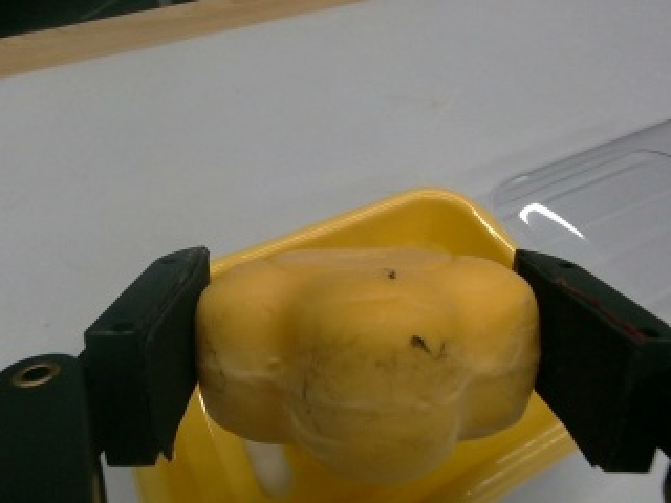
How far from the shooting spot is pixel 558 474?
0.145m

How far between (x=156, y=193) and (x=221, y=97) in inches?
3.04

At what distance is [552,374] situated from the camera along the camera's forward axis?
0.081 meters

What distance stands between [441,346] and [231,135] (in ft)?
0.637

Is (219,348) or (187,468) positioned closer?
(219,348)

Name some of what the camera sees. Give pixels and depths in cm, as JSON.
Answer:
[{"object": "yellow sponge", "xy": [370, 355], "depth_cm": 6.5}]

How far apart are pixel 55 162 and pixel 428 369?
0.219 metres

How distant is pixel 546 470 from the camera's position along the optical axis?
0.477 feet

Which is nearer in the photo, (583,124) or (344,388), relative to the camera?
(344,388)

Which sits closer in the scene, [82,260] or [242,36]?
[82,260]

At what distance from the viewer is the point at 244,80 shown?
26.1 cm

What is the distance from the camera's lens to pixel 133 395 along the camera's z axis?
0.213 ft

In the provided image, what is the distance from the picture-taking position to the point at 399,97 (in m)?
0.260

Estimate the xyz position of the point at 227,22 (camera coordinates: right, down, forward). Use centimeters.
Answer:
(-7.4, -15.7, 30.7)

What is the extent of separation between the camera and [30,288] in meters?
0.173

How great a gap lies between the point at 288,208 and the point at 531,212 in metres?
0.111

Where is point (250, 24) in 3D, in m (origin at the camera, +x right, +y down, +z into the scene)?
(-0.057, -0.152, 0.301)

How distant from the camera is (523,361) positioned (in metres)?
0.079
